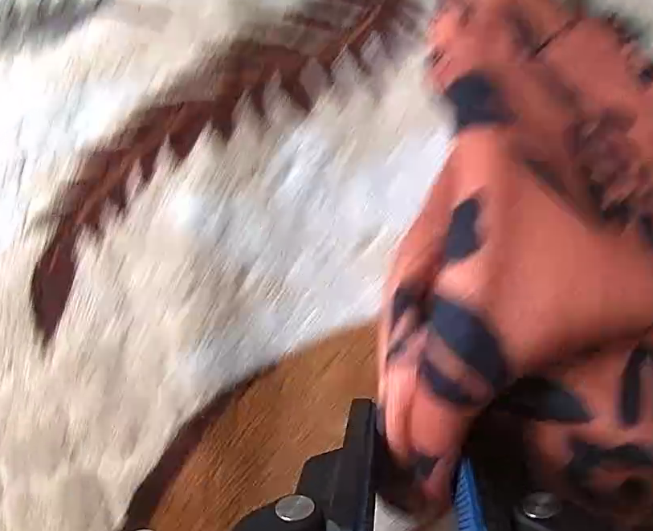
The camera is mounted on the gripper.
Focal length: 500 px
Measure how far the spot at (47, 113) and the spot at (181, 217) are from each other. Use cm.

It comes to 7.1 cm.

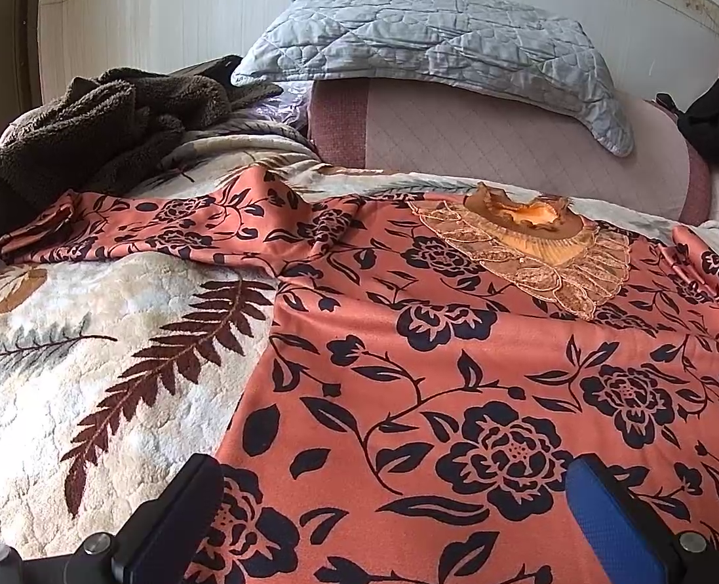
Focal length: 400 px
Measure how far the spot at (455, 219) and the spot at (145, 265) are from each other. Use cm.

It comes to 31.6 cm.

